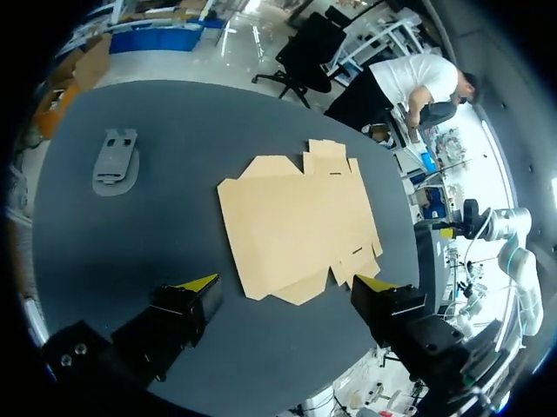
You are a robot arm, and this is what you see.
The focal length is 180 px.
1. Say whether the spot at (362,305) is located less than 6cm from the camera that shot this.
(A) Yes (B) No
B
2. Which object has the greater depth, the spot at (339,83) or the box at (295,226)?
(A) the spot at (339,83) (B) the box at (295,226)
A
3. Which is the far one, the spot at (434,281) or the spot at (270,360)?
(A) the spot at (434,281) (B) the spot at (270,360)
A
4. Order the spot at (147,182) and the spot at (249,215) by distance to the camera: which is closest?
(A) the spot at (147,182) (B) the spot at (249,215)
A
